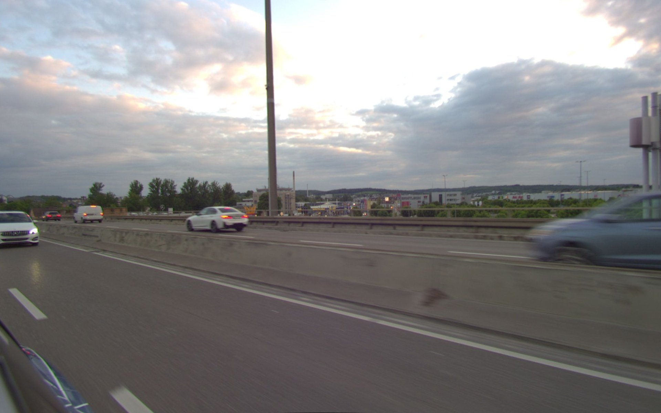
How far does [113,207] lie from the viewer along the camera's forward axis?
7339 centimetres

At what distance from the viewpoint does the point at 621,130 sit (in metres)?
50.7

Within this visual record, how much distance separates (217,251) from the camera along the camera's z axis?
9.12 metres

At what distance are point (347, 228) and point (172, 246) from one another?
31.0 ft

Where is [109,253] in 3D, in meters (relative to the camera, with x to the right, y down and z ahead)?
(-7.82, 1.68, 12.43)

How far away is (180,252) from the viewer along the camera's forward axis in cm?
1044

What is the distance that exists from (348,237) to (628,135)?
2200 inches

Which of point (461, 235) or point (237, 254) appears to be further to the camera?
point (461, 235)

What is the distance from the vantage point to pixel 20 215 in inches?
678

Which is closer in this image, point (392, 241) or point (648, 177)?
point (392, 241)

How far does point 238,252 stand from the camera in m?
8.55

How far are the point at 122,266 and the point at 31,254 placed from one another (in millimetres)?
5805

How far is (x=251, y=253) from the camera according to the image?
26.9ft

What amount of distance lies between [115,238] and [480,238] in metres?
14.7

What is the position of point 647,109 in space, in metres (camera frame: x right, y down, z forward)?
(45.45, -13.15, 48.42)

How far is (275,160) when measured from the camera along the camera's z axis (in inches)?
1188

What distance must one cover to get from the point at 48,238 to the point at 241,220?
11.7m

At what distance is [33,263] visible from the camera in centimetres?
1013

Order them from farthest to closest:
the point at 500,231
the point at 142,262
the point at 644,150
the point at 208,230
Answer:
the point at 644,150 > the point at 208,230 > the point at 500,231 > the point at 142,262

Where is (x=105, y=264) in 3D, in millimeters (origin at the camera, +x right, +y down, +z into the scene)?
(-6165, 1617, 9634)

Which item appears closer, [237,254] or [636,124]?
[237,254]

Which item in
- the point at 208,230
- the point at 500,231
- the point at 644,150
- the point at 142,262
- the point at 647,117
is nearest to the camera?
the point at 142,262

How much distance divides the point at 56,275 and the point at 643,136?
6342 centimetres
